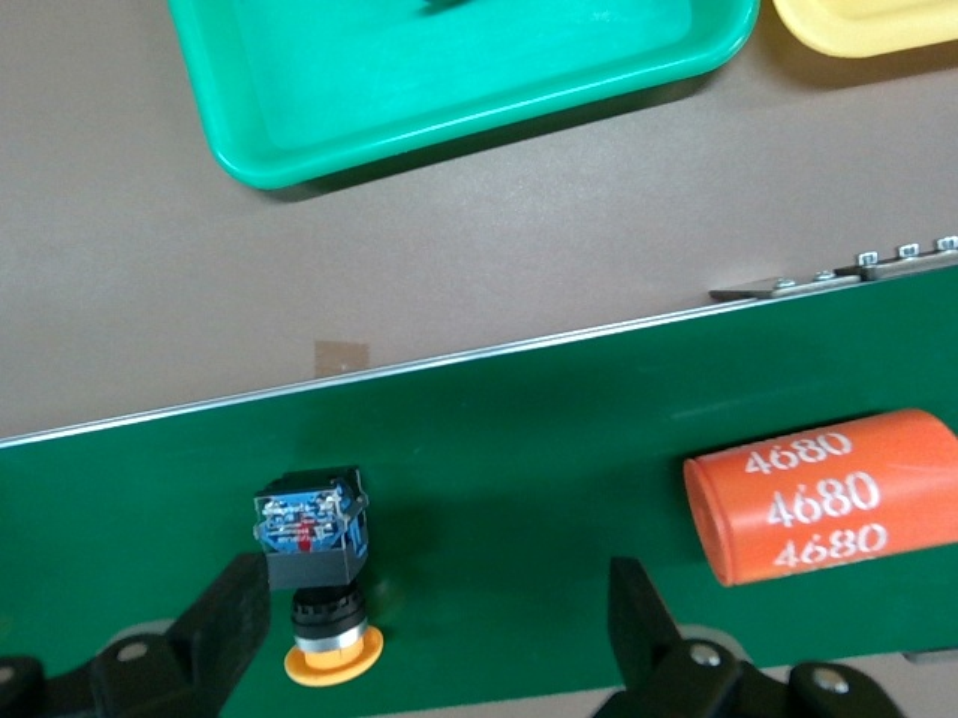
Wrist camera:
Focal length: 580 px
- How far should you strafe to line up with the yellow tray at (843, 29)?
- 16.0 centimeters to the right
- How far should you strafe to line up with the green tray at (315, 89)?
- 7.1 centimeters to the left
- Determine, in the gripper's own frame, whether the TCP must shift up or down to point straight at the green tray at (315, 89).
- up
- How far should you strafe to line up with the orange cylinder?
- 13.3 centimeters to the right
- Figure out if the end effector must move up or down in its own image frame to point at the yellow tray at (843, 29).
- up
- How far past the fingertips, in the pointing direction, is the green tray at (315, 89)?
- 14.3 centimeters
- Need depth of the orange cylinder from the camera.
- 19.1 centimeters
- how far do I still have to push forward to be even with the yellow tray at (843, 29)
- 9.2 centimeters
